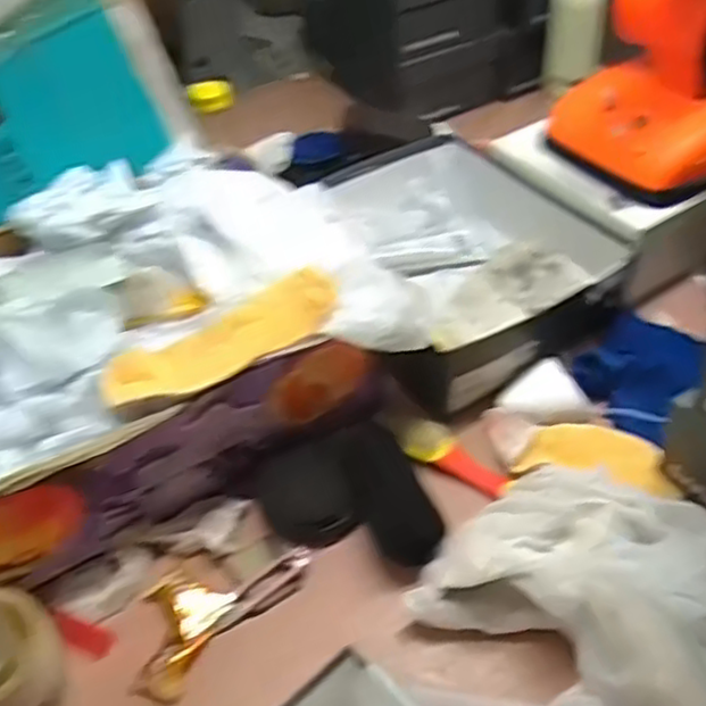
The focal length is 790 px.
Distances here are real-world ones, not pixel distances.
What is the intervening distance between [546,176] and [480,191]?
0.311 ft

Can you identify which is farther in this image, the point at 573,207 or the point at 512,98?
the point at 512,98

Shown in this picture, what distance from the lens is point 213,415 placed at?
0.648m

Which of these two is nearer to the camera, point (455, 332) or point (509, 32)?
point (455, 332)

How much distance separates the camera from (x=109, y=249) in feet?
2.328

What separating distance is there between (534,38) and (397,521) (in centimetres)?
75.6

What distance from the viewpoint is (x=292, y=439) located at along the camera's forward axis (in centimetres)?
74.7

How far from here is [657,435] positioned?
71.9 centimetres

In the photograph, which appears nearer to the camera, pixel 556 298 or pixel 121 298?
pixel 121 298

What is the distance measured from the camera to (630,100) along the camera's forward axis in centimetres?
80.6

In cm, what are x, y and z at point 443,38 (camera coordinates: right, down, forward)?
(12.3, -42.4, 106.0)

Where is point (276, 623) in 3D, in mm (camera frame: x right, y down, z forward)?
(-61, 217, 633)

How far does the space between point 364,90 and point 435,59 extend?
13.0 cm

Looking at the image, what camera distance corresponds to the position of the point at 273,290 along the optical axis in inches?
26.64

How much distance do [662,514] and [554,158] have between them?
42.2 centimetres

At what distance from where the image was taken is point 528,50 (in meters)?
1.103

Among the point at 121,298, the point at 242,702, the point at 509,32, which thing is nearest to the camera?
the point at 242,702

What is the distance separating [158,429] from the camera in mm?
616

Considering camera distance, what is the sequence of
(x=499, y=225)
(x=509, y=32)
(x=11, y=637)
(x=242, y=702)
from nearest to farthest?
(x=11, y=637) < (x=242, y=702) < (x=499, y=225) < (x=509, y=32)

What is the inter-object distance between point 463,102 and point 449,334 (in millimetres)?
464

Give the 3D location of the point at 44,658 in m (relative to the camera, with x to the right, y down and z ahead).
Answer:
(-0.218, 0.216, 0.563)

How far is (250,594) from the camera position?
641mm

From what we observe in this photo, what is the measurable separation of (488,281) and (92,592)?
483 millimetres
